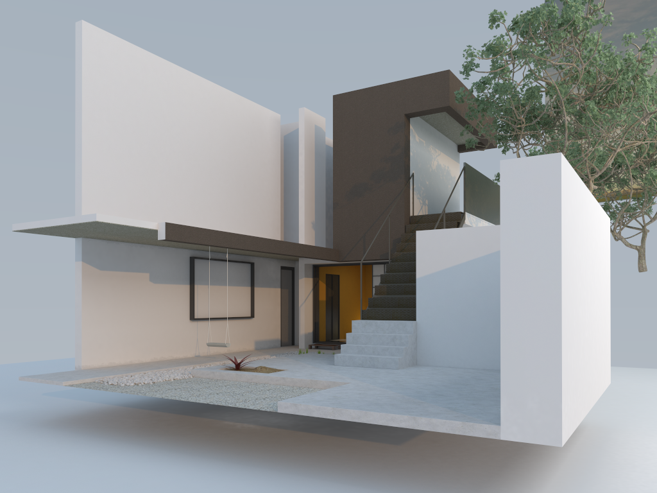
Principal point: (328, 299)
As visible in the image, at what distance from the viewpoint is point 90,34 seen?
9.54m

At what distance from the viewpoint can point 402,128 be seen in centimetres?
1194

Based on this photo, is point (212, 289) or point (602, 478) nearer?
point (602, 478)

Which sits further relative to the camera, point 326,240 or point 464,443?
point 326,240

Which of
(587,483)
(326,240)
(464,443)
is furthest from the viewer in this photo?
(326,240)

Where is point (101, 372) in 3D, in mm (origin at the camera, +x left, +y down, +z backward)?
(3587, 1147, -8960)

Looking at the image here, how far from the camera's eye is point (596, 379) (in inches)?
259

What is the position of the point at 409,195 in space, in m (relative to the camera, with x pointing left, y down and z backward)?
(-1.72, -2.24, -12.13)

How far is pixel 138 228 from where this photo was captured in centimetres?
828

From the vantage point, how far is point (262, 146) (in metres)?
13.5

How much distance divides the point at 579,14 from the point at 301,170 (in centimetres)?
723

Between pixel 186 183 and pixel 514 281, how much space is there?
8299 mm

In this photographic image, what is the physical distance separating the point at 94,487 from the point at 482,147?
40.7ft

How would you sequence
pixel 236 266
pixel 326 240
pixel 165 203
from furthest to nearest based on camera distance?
pixel 326 240, pixel 236 266, pixel 165 203

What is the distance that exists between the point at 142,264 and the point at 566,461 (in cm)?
775

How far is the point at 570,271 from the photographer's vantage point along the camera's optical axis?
491cm

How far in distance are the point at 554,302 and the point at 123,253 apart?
7.83m

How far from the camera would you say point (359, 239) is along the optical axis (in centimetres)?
1247

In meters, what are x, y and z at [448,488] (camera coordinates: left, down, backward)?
(-1.16, 1.82, -5.47)

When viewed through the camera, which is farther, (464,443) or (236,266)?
(236,266)

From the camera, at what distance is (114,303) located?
9.93 m

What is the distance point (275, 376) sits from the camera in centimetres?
802

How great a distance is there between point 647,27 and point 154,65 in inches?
702
